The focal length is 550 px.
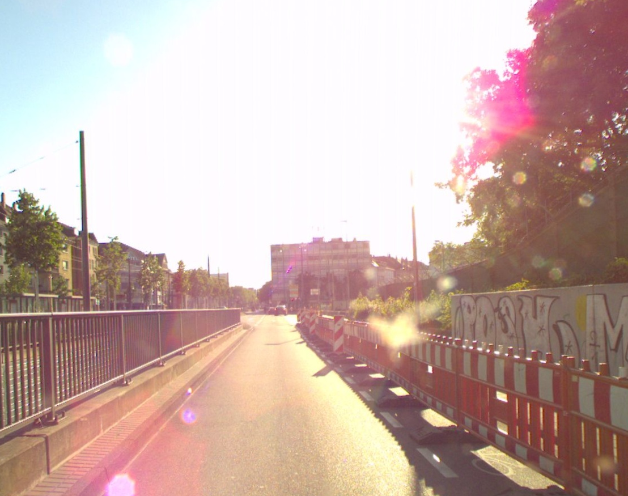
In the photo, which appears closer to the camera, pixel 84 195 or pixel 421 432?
pixel 421 432

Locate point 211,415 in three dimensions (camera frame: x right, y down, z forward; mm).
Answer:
(-1456, 2314, 7372)

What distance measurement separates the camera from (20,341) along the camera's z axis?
425 centimetres

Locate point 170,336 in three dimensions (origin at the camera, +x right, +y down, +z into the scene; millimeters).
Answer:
(-2971, 1798, 10846)

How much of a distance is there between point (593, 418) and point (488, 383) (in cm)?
164

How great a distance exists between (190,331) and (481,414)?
9379mm

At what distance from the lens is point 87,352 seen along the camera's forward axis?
5.86m

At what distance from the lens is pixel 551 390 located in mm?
4376

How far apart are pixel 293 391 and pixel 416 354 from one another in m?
2.64

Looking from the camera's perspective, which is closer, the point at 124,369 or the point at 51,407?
the point at 51,407

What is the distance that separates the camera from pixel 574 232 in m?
12.9

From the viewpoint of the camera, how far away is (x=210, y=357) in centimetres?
1444

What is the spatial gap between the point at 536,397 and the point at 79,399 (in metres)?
4.69

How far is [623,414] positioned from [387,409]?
4.63 meters

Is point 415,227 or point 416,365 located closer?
point 416,365

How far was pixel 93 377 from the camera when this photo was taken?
5.94 metres

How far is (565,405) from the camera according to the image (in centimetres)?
418

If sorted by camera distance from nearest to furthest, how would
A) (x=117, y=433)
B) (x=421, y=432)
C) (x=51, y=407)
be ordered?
1. (x=51, y=407)
2. (x=117, y=433)
3. (x=421, y=432)

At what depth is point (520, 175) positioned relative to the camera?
84.1 ft

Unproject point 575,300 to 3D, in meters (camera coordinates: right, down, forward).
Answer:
(4.09, 0.86, 9.14)

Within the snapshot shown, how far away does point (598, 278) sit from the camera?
909 centimetres

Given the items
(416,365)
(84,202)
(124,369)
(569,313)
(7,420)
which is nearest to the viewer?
(7,420)

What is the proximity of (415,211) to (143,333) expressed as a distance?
12.4 metres
